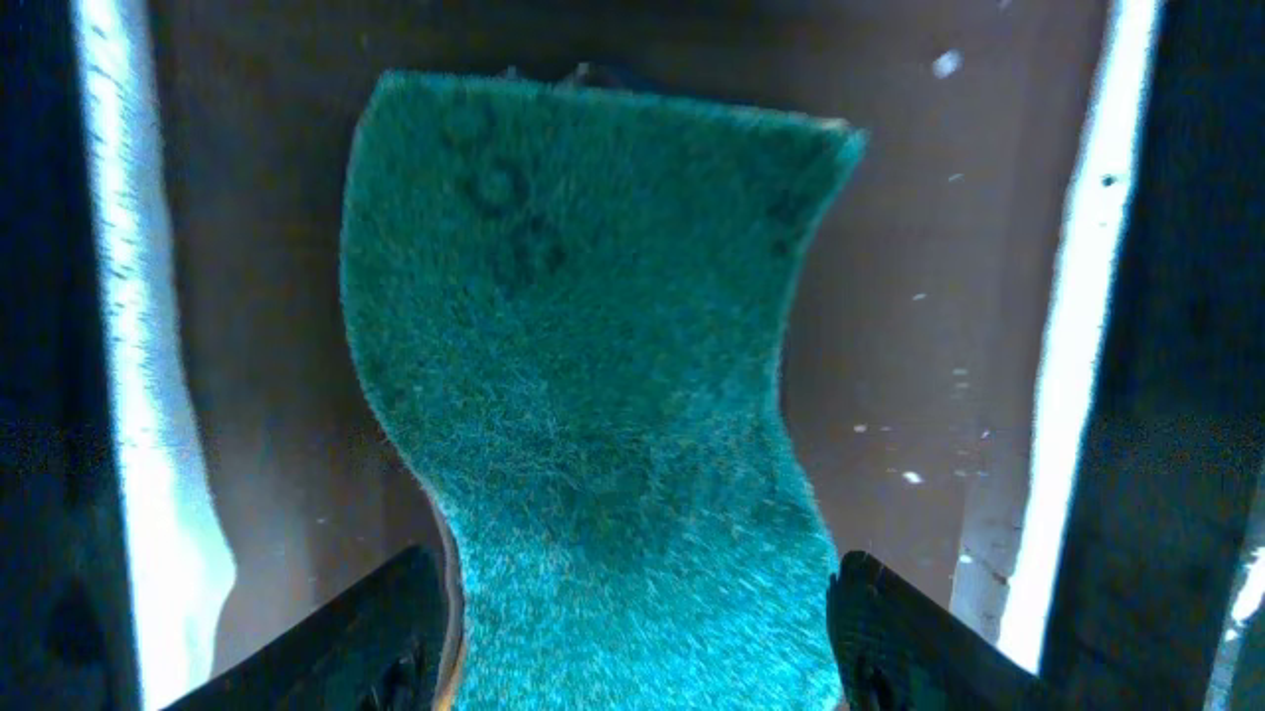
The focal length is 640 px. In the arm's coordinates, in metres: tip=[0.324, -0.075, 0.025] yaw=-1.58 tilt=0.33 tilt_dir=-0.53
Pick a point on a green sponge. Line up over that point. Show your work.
Green sponge: pixel (582, 220)
Going straight down, the gripper lands at: (626, 568)
Gap right in the picture ≈ -0.006 m
Gap up in the picture ≈ 0.053 m
Picture right, in the arm's axes = (cos(yaw), sin(yaw)) = (cos(-1.58), sin(-1.58)) = (-0.009, -1.000)
Picture up, in the arm's axes = (-sin(yaw), cos(yaw)) = (1.000, -0.009)
Move = gap right × picture right + gap up × picture up = -0.006 × (-0.009, -1.000) + 0.053 × (1.000, -0.009) = (0.053, 0.006) m
New position = tip + move = (0.324, -0.075) + (0.053, 0.006) = (0.377, -0.069) m
Length of the move = √(0.053² + 0.006²) = 0.053 m
Lined up before moving (within 0.02 m)? 0.053 ≥ 0.02, so no
